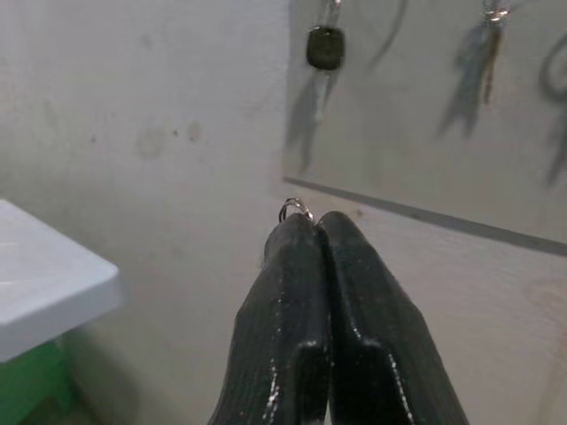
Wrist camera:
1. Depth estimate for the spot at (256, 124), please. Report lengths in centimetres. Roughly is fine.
40 cm, roughly.
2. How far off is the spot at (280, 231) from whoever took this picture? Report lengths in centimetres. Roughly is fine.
Maybe 9 cm.
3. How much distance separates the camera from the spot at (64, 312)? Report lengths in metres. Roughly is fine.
Looks like 0.40 m.
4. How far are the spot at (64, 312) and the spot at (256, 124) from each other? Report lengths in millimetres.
Approximately 296 mm.
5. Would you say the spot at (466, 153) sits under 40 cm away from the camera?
yep
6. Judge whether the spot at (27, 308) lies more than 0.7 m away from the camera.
nope
